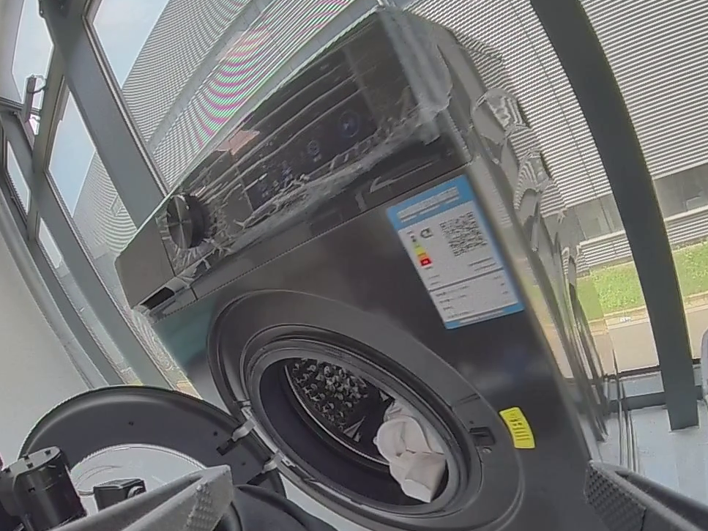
Input: Suppose the fingers open to 3 cm. Is the sticker @ (441,227) too wide to slip between them? Format: JSON
Output: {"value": true}
Input: Which way along the image's horizontal axis does the washing machine @ (363,250) need to go to meet the round knob @ (187,219)? Reply with left or right. Format: JSON
Output: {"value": "left"}
Input: The sticker @ (441,227) stays put; if you carried the round knob @ (187,219) there, would you move it right or left across the image? Format: JSON
Output: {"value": "right"}
